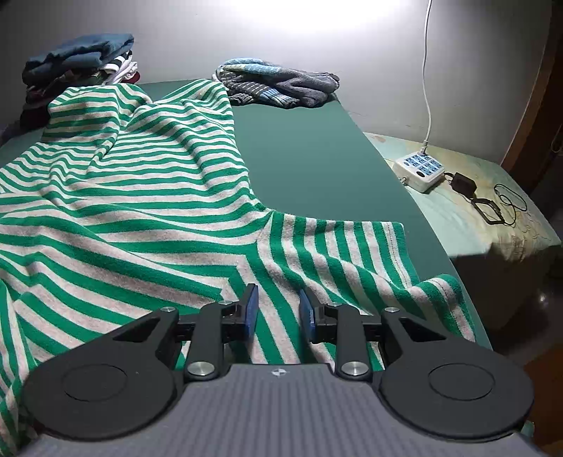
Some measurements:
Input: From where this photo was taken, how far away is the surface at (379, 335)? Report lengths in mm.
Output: 87
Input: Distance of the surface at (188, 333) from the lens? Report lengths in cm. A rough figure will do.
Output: 9
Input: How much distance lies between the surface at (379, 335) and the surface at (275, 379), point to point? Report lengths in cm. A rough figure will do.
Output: 5
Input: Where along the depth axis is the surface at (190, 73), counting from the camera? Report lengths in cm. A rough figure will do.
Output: 57
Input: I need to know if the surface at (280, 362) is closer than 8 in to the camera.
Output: yes
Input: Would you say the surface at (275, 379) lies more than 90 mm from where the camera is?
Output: no
